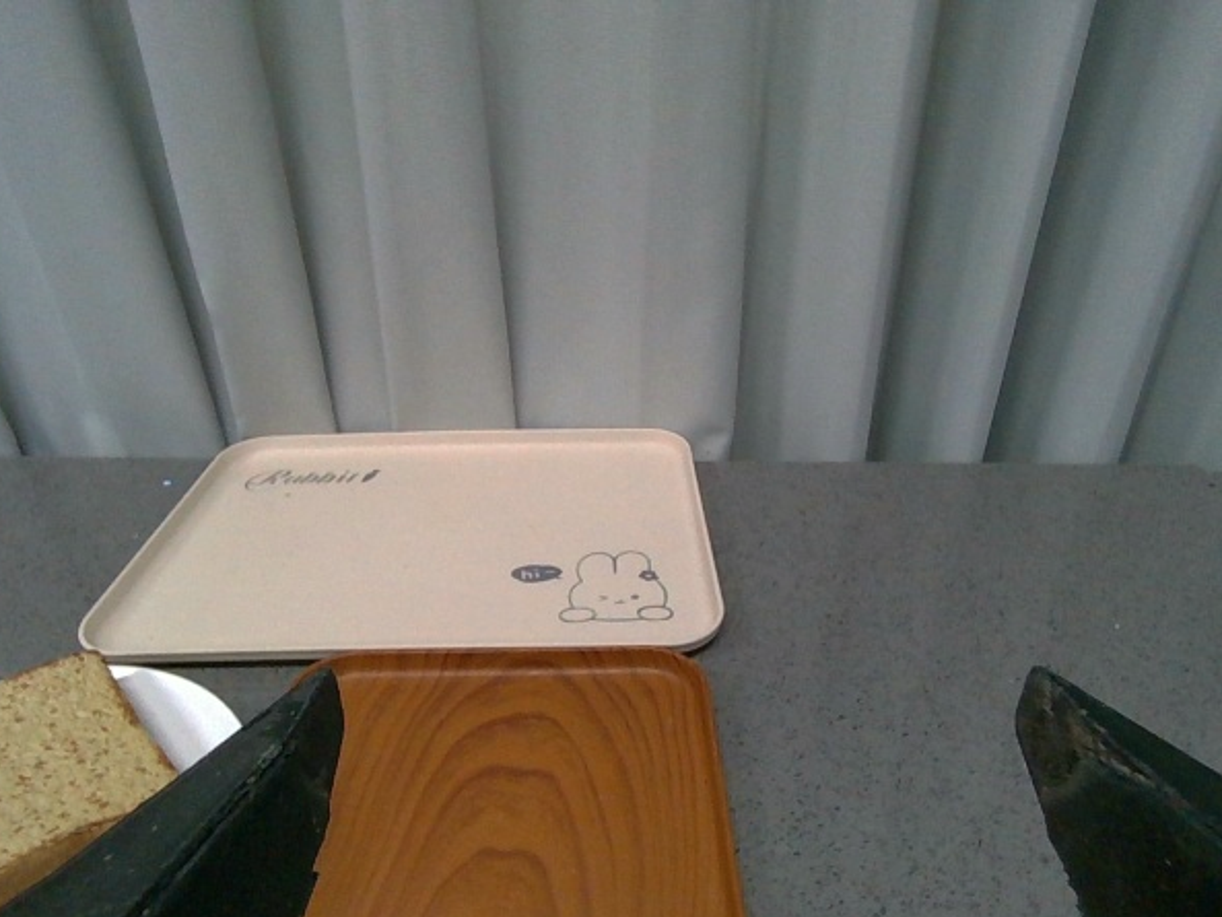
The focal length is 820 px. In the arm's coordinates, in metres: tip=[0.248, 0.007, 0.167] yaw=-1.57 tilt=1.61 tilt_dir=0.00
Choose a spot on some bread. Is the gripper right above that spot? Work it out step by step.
Bread: at (29, 773)
Where the gripper would land: below the image
Gap right in the image ≈ -0.240 m
Gap up in the image ≈ 0.157 m
Image right, in the arm's axes = (cos(yaw), sin(yaw)) = (cos(-1.57), sin(-1.57)) = (0.001, -1.000)
Image up, in the arm's axes = (-sin(yaw), cos(yaw)) = (1.000, 0.001)
Move = gap right × image right + gap up × image up = -0.240 × (0.001, -1.000) + 0.157 × (1.000, 0.001) = (0.157, 0.240) m
New position = tip + move = (0.248, 0.007) + (0.157, 0.240) = (0.405, 0.247) m
Length of the move = √(0.157² + 0.240²) = 0.287 m
Lined up (within 0.02 m)? 0.287 ≥ 0.02, so no
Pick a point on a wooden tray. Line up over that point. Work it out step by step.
Wooden tray: at (516, 827)
Where the gripper would land: below the image
Gap right in the image ≈ -0.051 m
Gap up in the image ≈ 0.177 m
Image right, in the arm's axes = (cos(yaw), sin(yaw)) = (cos(-1.57), sin(-1.57)) = (0.001, -1.000)
Image up, in the arm's axes = (-sin(yaw), cos(yaw)) = (1.000, 0.001)
Move = gap right × image right + gap up × image up = -0.051 × (0.001, -1.000) + 0.177 × (1.000, 0.001) = (0.177, 0.051) m
New position = tip + move = (0.248, 0.007) + (0.177, 0.051) = (0.425, 0.058) m
Length of the move = √(0.177² + 0.051²) = 0.184 m
Lined up before moving (within 0.02 m)? 0.184 ≥ 0.02, so no
